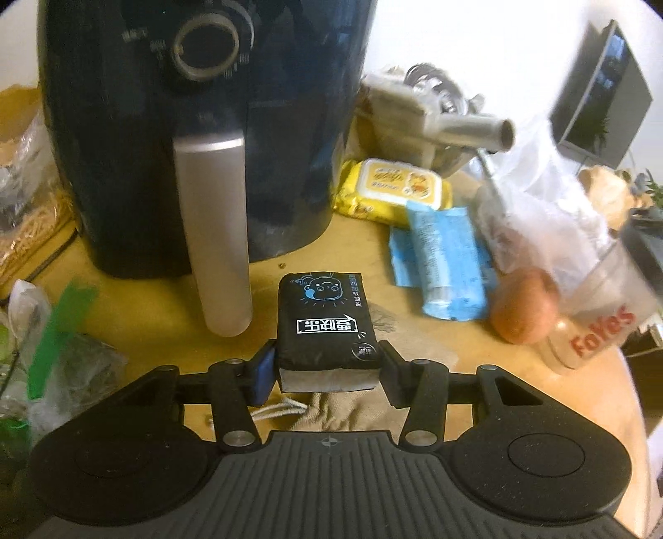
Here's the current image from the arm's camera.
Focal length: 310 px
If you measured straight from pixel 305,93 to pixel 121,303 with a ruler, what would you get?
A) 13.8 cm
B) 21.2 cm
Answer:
B
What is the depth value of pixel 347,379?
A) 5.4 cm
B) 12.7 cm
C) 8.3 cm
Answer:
B
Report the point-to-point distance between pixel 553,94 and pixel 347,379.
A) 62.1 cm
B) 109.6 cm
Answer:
B
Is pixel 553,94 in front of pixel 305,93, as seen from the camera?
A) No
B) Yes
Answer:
A
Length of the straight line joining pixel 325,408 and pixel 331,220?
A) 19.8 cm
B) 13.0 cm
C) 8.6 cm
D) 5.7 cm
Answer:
A
